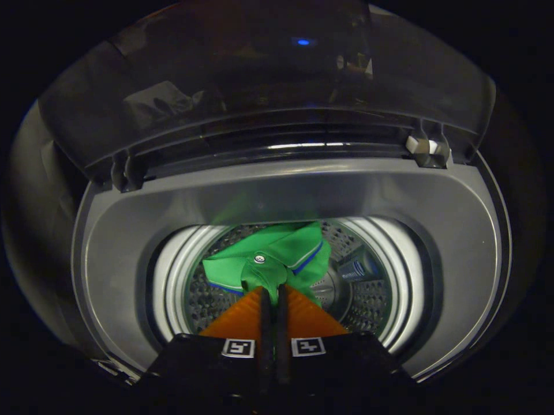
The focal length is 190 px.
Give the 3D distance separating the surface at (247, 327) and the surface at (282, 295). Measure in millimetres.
I'd say 41 millimetres.
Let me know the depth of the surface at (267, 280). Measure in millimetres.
Roughly 129 millimetres.
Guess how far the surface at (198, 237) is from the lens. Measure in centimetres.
It's roughly 16.7 centimetres from the lens.
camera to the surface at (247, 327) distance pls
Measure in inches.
Maybe 3.1 inches.
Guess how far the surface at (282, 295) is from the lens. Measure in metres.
It's roughly 0.114 metres from the lens.
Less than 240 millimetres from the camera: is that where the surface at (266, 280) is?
yep
